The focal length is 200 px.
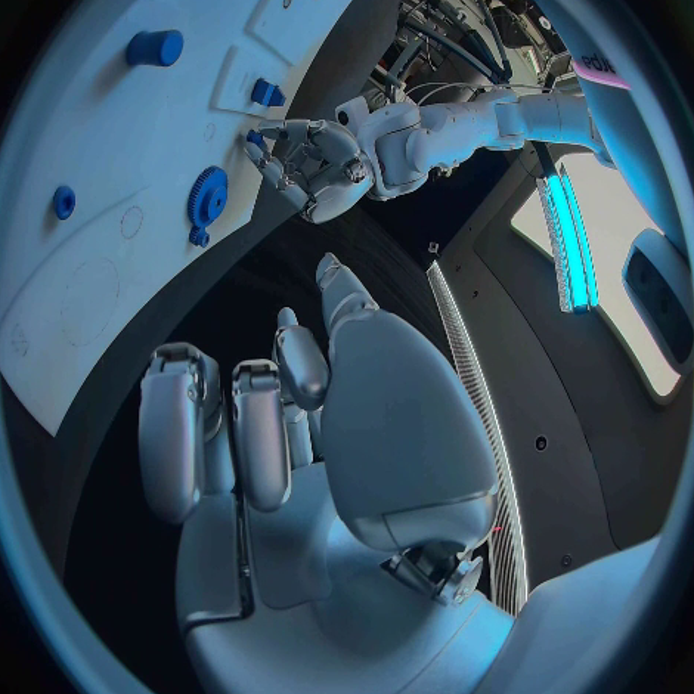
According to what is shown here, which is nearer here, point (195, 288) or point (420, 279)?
point (195, 288)

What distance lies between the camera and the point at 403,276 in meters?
2.08

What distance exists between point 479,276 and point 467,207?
1.13 meters

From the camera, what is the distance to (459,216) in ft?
8.23

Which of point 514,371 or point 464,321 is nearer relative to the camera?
point 514,371

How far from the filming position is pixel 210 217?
17.9cm

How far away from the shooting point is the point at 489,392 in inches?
58.00

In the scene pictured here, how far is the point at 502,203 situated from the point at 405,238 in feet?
5.01

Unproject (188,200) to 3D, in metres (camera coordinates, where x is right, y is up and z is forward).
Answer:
(-0.170, 0.126, 0.149)

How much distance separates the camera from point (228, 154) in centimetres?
16.8

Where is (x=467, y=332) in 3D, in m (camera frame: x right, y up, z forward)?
(1.302, 0.118, 1.923)

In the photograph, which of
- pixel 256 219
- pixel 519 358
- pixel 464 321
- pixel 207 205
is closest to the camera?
pixel 207 205

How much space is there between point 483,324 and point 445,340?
0.45 metres

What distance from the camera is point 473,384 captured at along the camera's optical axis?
64.46 inches

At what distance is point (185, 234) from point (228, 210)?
94mm

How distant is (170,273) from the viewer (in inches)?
7.00

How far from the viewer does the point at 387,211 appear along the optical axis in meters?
2.52

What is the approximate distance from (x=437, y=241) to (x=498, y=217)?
97.7 cm

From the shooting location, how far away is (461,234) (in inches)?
100.97

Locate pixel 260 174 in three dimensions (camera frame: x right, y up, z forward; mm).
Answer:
(-147, 236, 272)

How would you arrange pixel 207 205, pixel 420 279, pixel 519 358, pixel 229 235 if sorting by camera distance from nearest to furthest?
pixel 207 205
pixel 229 235
pixel 519 358
pixel 420 279

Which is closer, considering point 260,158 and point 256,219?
point 260,158

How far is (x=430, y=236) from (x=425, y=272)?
473mm
